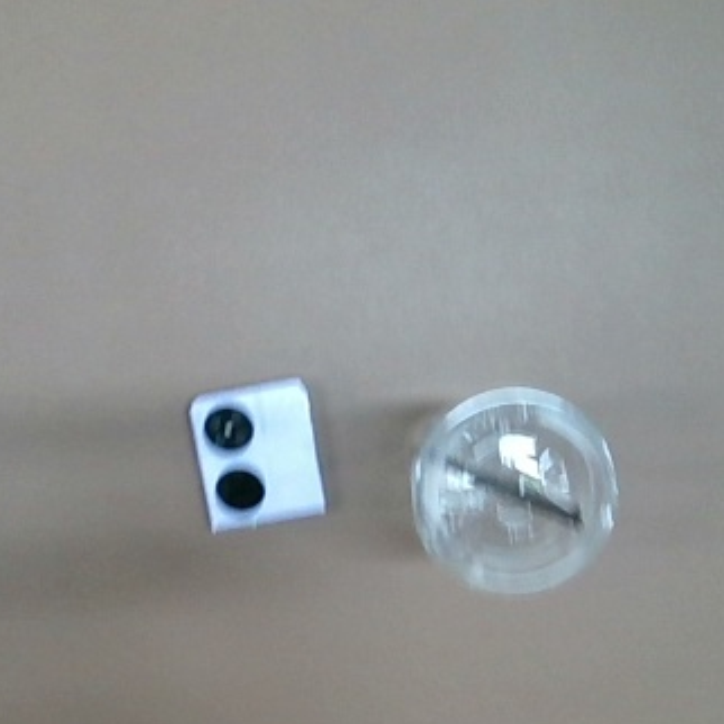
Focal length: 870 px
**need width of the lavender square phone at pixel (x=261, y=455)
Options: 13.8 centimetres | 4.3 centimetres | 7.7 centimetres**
7.7 centimetres

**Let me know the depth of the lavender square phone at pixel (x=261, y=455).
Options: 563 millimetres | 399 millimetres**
563 millimetres

